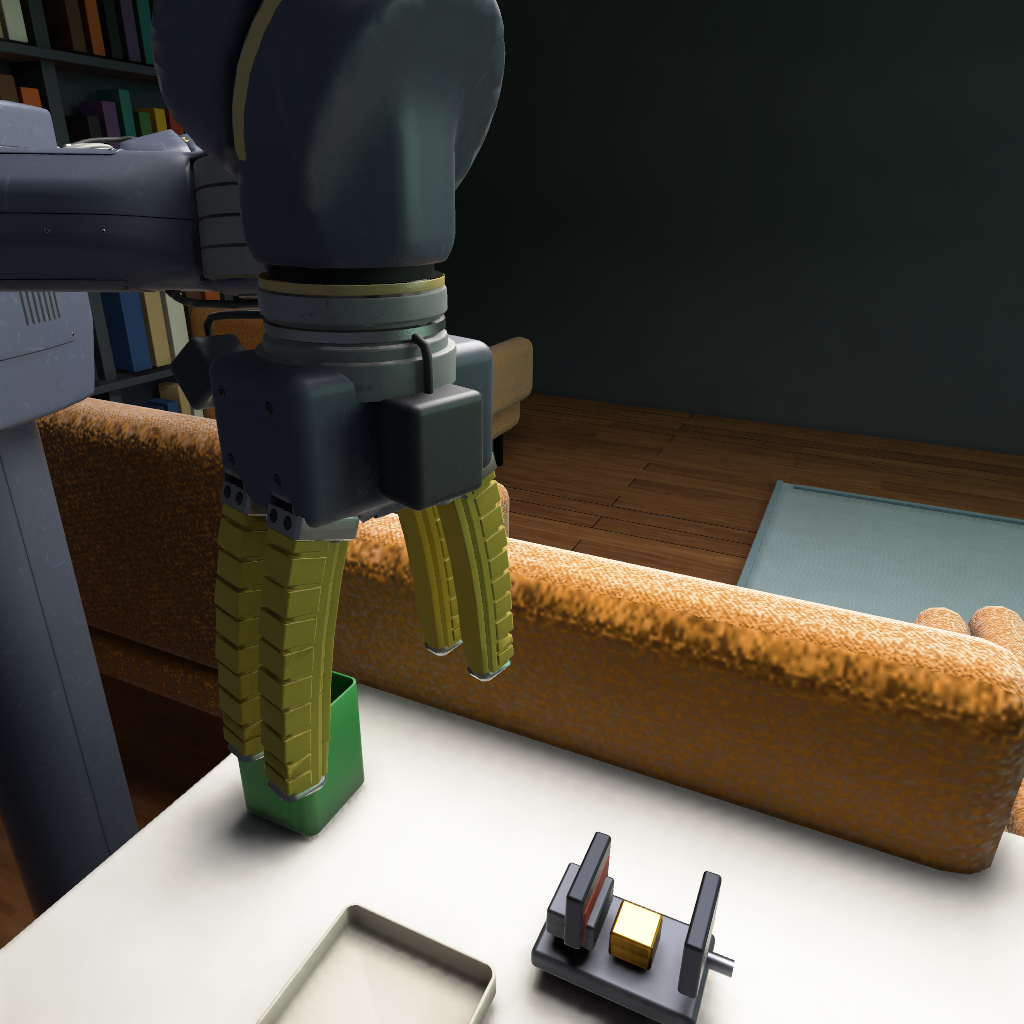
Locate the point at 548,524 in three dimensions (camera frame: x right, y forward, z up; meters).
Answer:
(0.154, 3.142, -0.053)

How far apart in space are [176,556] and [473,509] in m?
1.203

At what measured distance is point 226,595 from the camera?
0.884ft

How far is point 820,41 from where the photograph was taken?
3.783m

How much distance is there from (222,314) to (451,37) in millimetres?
148

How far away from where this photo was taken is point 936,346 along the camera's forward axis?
404.6 cm

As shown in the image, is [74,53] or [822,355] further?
[822,355]

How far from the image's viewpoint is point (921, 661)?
2.180 ft

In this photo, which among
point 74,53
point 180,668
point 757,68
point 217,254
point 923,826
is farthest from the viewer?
point 757,68

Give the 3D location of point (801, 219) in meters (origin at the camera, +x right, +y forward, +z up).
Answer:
(1.596, 4.102, 1.613)

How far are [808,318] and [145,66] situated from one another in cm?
344.7

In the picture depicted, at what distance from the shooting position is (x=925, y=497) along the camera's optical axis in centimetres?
347.9

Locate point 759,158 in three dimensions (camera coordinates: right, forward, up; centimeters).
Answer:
(135.8, 408.2, 194.0)

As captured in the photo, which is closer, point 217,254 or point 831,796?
point 217,254

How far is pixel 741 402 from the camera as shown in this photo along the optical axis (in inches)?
180.80

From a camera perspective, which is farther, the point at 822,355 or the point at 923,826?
the point at 822,355

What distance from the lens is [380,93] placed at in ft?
0.664

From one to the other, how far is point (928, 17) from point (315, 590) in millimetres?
4589

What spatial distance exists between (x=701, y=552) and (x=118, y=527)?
2.131 m

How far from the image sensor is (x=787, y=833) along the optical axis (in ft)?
2.400

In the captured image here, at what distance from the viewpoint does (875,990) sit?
58.8 centimetres

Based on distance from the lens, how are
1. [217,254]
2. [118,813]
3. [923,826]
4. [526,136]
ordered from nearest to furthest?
[217,254] → [923,826] → [118,813] → [526,136]

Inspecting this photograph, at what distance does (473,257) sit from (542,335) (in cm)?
70.1
